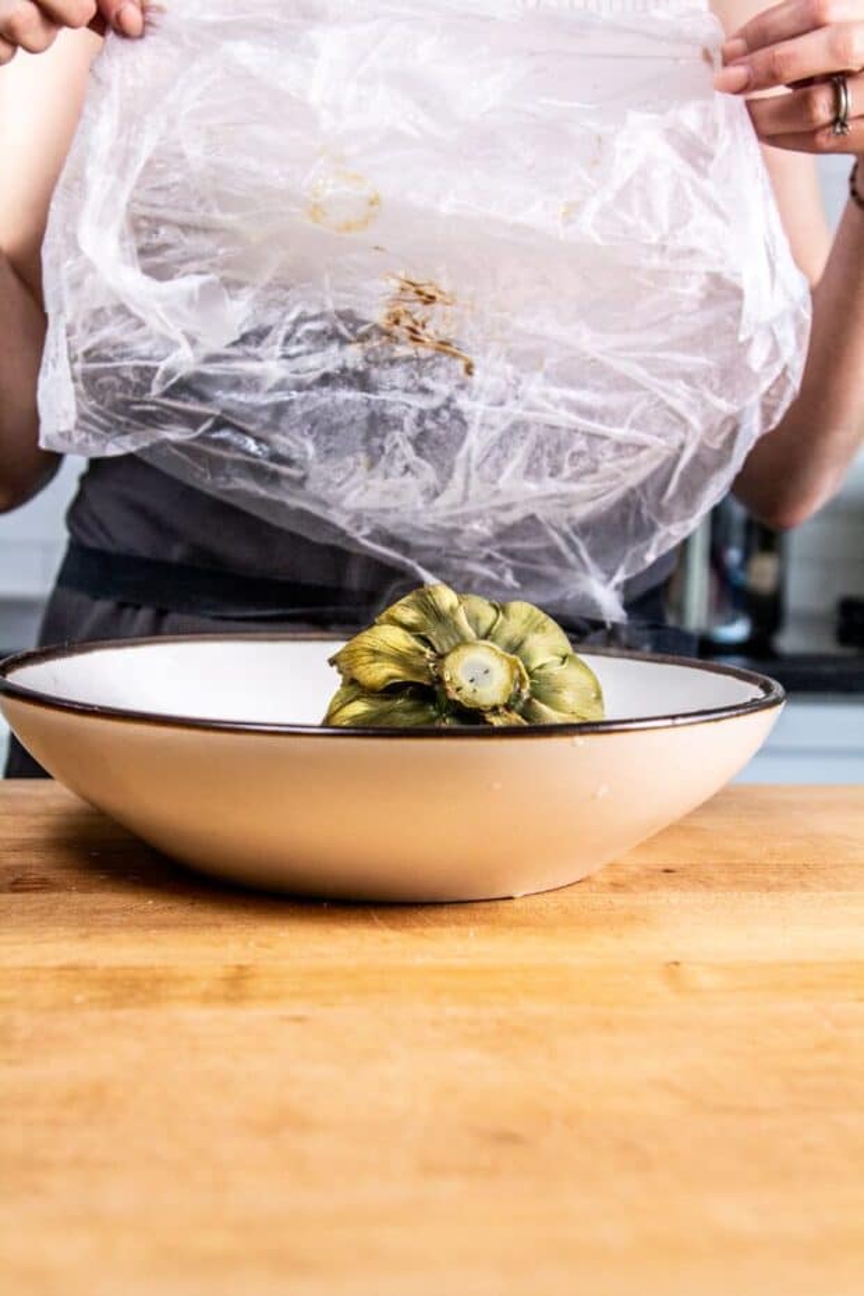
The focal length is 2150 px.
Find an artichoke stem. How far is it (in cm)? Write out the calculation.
Pixel: (482, 676)
Edge pixels: (441, 668), (528, 684)
Size in pixels = √((528 - 441)² + (684 - 668)²) = 88 px
True size ≈ 2.8 cm
Distance = focal length · true size / size in pixels = 2150 · 2.8 / 88 = 68.4 cm
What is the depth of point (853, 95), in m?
0.83
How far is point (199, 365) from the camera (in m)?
0.89
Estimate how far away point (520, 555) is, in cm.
97.7
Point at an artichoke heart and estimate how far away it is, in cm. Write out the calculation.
Pixel: (460, 666)
Edge pixels: (332, 664), (594, 675)
Size in pixels = √((594 - 332)² + (675 - 664)²) = 262 px
True size ≈ 8.7 cm
Distance = focal length · true size / size in pixels = 2150 · 8.7 / 262 = 71.4 cm
